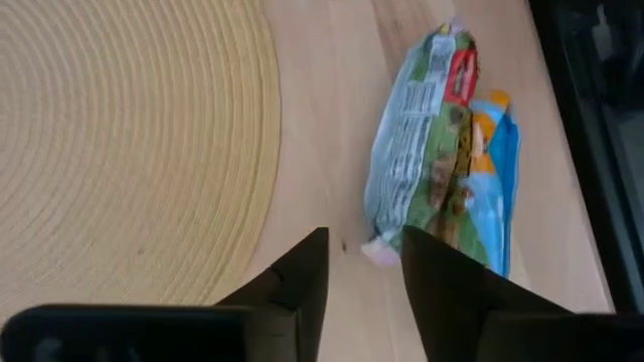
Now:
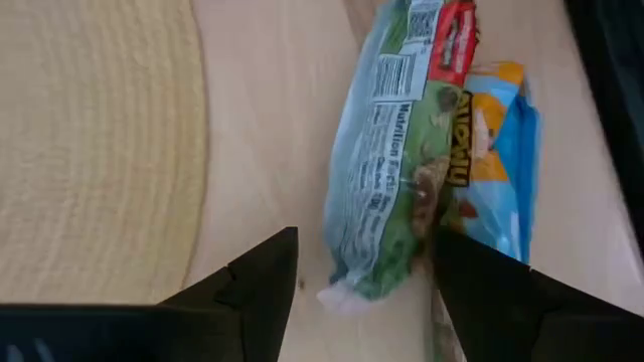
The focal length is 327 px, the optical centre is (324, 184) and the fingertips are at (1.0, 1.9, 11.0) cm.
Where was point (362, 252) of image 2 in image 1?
[394, 219]
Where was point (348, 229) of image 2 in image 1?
[382, 205]
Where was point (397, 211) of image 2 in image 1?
[420, 191]
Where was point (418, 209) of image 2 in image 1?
[434, 190]
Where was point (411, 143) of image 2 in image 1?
[430, 144]
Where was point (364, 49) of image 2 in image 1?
[398, 77]
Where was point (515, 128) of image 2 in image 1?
[503, 136]
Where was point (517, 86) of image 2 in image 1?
[505, 108]
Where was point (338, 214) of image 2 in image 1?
[375, 194]
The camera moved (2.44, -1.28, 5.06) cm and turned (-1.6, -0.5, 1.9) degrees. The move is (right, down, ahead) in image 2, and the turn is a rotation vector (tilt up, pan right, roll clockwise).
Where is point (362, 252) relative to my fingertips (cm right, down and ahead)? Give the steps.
Match in image 1: (394, 219)
Lens distortion: small
With the camera's turn undone = (394, 219) rotated by (1.6, 0.5, -1.9) degrees = (398, 207)
Disparity in y = 207 − 252 = -45 px
Pixels from centre = 207 − 184 = 23 px
Depth = (focal length × move down − pixels from centre × move ahead) ÷ disparity = (327 × (-1.28) − 23 × 5.06) ÷ (-45) = (-418.56 − 116.38) ÷ (-45) = -534.94 ÷ (-45) = 11.9 cm
Right of the camera = (x − centre x) × depth ÷ focal length = (362 − 324) × 11.9 ÷ 327 = 1.4 cm
Down from the camera = (y − centre y) × depth ÷ focal length = (252 − 184) × 11.9 ÷ 327 = 2.5 cm
From the fingertips = (right, down, depth) − fingertips = (1.4, 2.5, 11.9) − (1.0, 1.9, 11.0) = (0.4, 0.6, 0.9) cm
Between the fingers? maybe
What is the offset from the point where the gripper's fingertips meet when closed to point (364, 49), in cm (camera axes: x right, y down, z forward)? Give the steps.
Match in image 1: (398, 77)
Lens distortion: small
With the camera's turn undone = (398, 77) rotated by (1.6, 0.5, -1.9) degrees = (398, 64)
Disparity in x = 398 − 364 = 34 px
Pixels from centre = 398 − 324 = 74 px
Depth = (focal length × move right − pixels from centre × move ahead) ÷ disparity = (327 × 2.44 − 74 × 5.06) ÷ 34 = (797.88 − 374.44) ÷ 34 = 423.44 ÷ 34 = 12.5 cm
Right of the camera = (x − centre x) × depth ÷ focal length = (364 − 324) × 12.5 ÷ 327 = 1.5 cm
Down from the camera = (y − centre y) × depth ÷ focal length = (49 − 184) × 12.5 ÷ 327 = -5.2 cm
From the fingertips = (right, down, depth) − fingertips = (1.5, -5.2, 12.5) − (1.0, 1.9, 11.0) = (0.5, -7.1, 1.5) cm
Between the fingers? no
